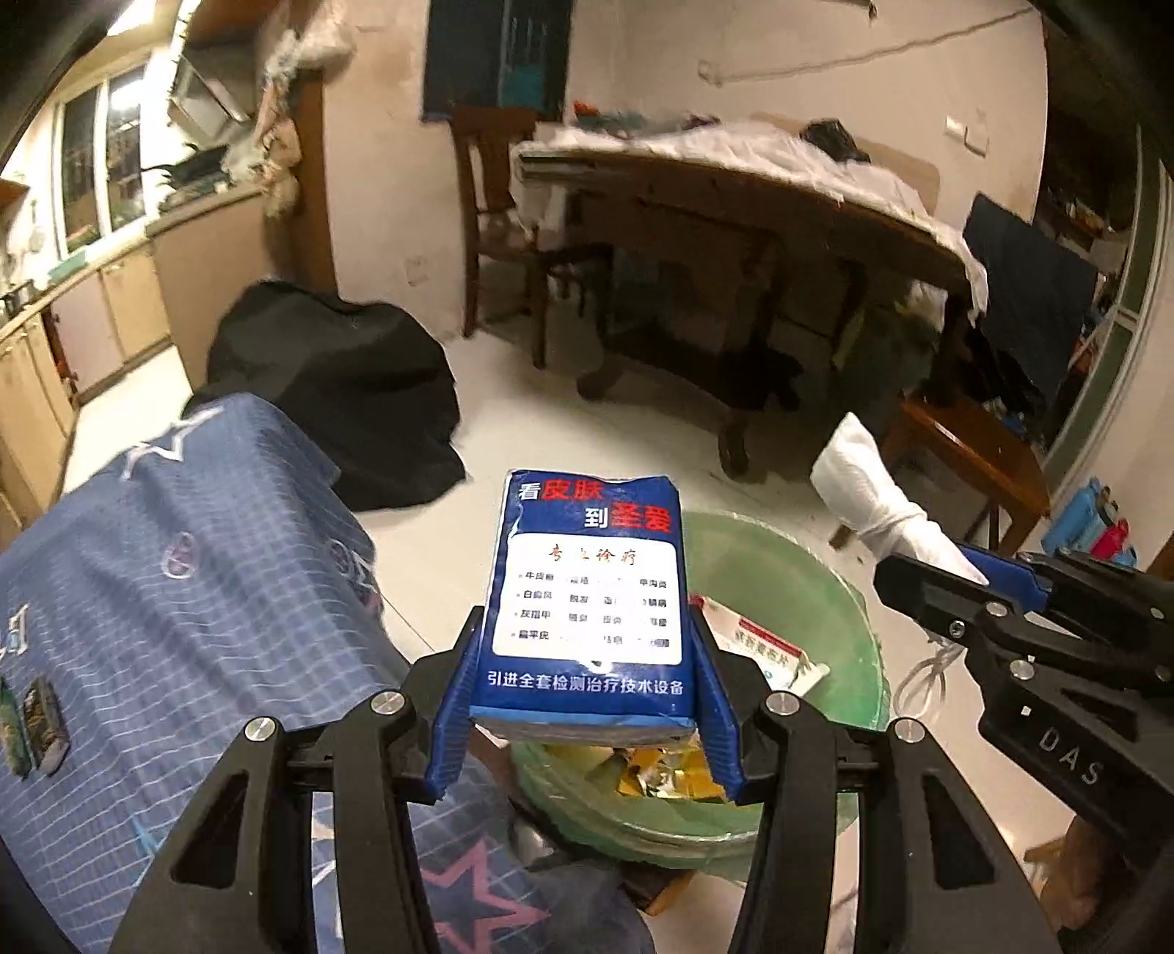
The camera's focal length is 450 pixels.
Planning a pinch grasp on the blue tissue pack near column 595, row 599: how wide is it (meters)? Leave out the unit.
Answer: 0.047
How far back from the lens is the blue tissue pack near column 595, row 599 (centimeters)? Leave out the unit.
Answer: 10.3
